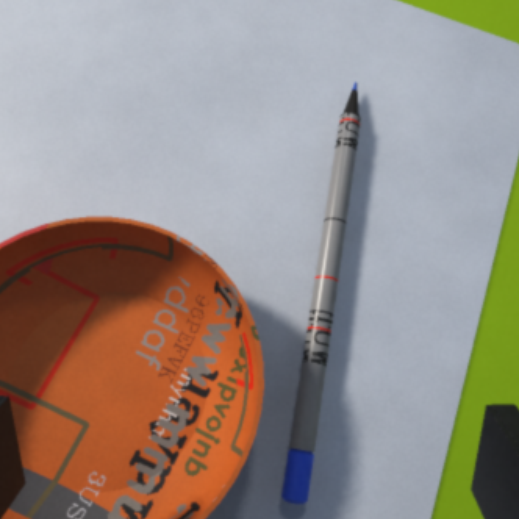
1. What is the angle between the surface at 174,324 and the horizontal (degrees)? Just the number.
1
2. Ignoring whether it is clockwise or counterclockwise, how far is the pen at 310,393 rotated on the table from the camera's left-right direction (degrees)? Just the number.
80
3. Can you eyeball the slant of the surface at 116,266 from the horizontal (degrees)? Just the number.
39
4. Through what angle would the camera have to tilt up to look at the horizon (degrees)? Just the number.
72
